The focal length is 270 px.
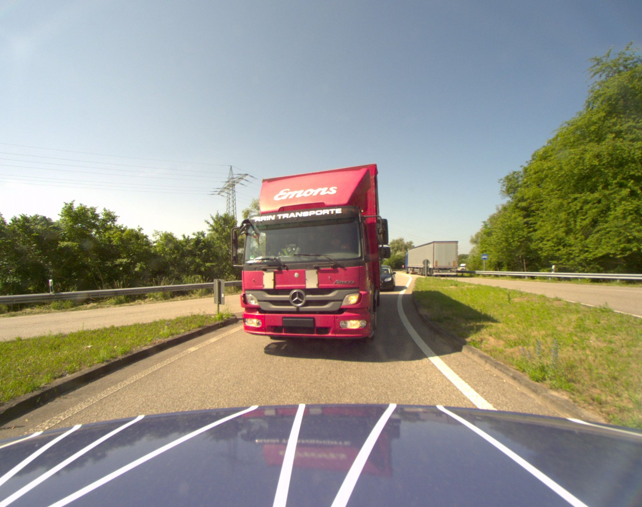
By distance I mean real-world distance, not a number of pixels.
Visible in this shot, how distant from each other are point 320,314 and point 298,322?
1.25 feet

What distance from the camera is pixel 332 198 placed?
4785mm

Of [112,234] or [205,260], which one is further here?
[205,260]

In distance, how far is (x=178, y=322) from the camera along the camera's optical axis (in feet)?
23.8

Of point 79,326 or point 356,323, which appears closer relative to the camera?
point 356,323

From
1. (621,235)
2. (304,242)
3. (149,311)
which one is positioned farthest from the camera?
(621,235)

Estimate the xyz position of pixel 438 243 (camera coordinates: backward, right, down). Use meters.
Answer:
(-29.91, 12.41, -1.02)

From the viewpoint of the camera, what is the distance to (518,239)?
3222 centimetres

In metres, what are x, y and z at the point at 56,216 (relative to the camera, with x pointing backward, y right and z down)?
(-14.14, -14.85, -2.09)

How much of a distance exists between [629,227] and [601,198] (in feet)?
8.81

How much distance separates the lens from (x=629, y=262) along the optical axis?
24.8 metres

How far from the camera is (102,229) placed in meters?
16.1

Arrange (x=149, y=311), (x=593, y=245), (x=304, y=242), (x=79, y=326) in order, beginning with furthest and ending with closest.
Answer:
(x=593, y=245)
(x=149, y=311)
(x=79, y=326)
(x=304, y=242)

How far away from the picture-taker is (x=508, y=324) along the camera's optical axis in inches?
254

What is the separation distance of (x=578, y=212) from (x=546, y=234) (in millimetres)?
2774

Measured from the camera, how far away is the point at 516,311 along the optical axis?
26.6ft

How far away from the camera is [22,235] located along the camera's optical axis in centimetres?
1409

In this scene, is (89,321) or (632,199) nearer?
(89,321)

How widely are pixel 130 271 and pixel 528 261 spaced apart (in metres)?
46.7

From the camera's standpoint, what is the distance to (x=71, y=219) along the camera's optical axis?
14711 mm

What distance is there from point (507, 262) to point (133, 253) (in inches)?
1626

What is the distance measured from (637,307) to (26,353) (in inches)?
653

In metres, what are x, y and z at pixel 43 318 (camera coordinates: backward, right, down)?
(-9.39, -10.64, 2.46)
